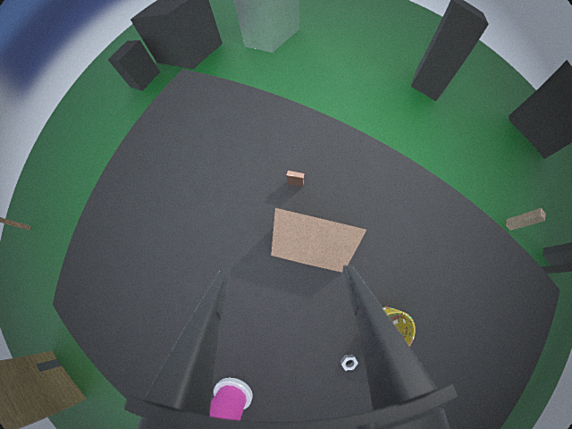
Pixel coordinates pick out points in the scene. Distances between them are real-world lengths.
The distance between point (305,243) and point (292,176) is 13.8 centimetres.
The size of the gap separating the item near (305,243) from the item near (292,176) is 8.6 centimetres.
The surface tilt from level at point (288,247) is 56 deg.
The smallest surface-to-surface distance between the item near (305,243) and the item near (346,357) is 19.0 centimetres.
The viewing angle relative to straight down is 13 deg.
